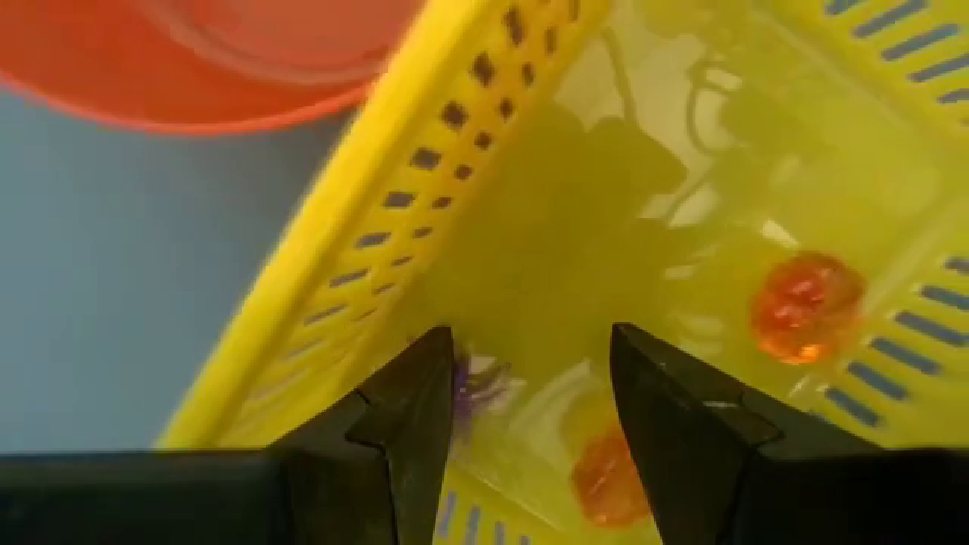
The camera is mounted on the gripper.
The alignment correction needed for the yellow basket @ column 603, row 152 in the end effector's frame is 15 mm to the right and 43 mm up.
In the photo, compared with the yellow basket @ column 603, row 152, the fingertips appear lower.
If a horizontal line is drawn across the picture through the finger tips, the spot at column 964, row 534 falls below it.
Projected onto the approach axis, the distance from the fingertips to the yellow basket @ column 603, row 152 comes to 9 mm.
